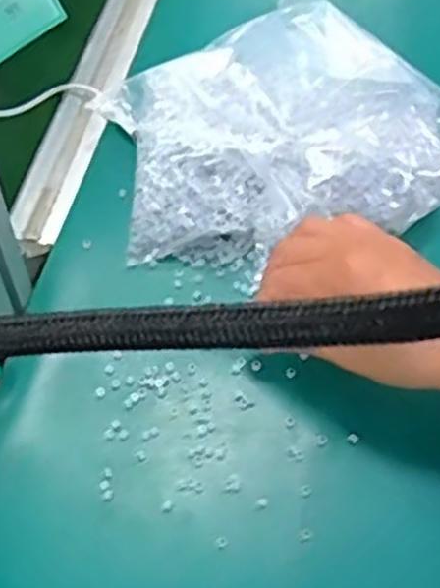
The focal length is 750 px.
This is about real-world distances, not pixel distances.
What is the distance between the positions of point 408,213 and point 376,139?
51 millimetres

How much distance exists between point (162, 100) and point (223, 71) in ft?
0.15

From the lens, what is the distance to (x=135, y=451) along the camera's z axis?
40.0 centimetres

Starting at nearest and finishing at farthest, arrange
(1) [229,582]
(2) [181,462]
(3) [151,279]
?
1. (1) [229,582]
2. (2) [181,462]
3. (3) [151,279]

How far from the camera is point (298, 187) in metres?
0.47

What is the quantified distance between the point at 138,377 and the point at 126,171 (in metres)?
0.16

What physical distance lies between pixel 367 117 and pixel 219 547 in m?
0.28

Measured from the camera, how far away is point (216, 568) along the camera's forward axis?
0.36 m

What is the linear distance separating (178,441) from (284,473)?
6.0 cm

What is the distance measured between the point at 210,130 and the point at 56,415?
0.667 feet

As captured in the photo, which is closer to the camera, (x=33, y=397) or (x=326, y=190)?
(x=33, y=397)

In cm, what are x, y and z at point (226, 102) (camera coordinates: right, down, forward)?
(0.3, -12.0, 49.7)

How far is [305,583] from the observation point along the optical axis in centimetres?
36.5

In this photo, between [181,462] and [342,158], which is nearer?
[181,462]

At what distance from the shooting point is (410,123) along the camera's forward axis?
49.4 centimetres

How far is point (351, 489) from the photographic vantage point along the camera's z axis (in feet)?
1.29

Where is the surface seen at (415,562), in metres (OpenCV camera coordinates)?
(0.099, 0.136, 0.372)

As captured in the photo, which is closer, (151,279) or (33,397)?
(33,397)

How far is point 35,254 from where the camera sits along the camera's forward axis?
1.550ft

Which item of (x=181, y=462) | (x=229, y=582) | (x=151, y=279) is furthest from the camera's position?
(x=151, y=279)

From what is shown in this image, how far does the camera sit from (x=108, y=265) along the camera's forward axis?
46.6 cm

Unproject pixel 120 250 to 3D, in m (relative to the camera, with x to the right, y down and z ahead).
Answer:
(-0.063, -0.026, 0.477)

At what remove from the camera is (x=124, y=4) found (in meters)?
0.62
